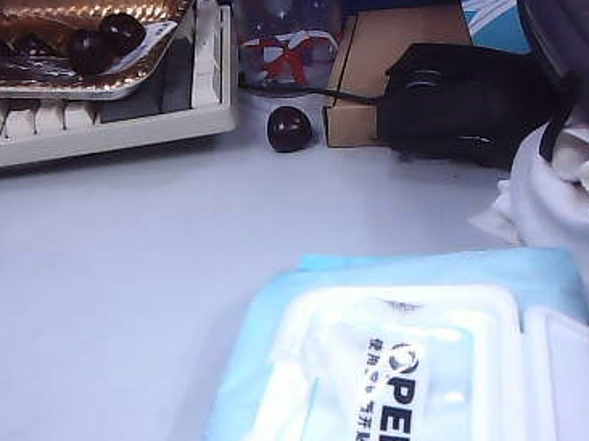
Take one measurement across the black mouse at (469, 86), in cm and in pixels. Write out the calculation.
Physical span ≈ 6.4 cm
Opposite edges: (459, 161), (475, 46)
Span in pixels = √((475 − 459)² + (161 − 46)²) = 116 px
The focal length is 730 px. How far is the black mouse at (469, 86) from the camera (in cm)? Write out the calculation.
Distance = focal length × physical span ÷ span in pixels = 730 × 6.4 ÷ 116 = 40.3 cm
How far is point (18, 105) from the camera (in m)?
0.481
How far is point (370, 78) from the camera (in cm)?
47.7
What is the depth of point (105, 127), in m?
0.459
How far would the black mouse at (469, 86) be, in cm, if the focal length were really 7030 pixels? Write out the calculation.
Distance = focal length × physical span ÷ span in pixels = 7030 × 6.4 ÷ 116 = 387.9 cm
